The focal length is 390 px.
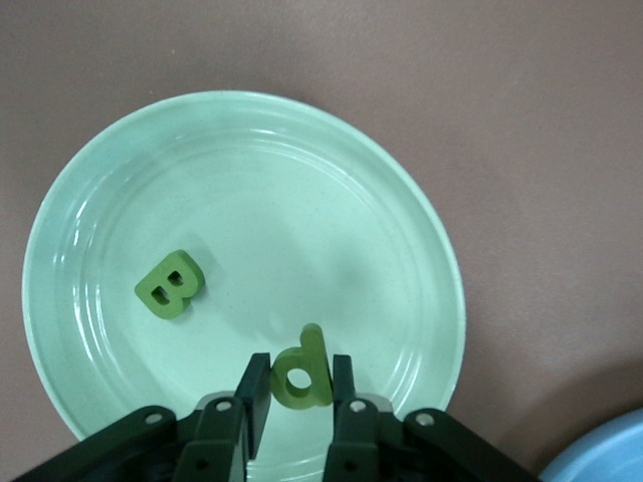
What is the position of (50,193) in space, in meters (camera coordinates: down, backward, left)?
(-0.022, -0.165, 0.117)

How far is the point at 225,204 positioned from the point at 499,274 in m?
0.133

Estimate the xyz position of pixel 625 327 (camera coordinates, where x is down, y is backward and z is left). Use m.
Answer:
(0.039, -0.182, -0.142)

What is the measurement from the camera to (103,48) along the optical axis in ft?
0.595

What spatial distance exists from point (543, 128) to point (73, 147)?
221 millimetres

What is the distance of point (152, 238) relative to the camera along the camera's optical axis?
0.189 m

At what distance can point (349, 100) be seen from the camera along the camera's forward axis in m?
0.176

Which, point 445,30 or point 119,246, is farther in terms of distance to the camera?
point 119,246

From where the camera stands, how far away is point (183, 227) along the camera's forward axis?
0.187m

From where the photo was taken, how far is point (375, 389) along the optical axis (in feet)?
0.625

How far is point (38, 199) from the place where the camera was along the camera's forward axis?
0.646 ft

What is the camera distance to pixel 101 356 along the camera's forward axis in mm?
198

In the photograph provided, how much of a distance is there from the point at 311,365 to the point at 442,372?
2.32 inches

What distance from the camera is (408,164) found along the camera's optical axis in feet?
0.584

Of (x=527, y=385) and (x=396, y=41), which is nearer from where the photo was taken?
(x=396, y=41)

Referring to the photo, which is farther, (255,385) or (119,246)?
(119,246)

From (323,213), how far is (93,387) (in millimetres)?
146

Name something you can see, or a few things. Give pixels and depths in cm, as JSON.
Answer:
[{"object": "pale green plate", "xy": [302, 190], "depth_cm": 17.8}]
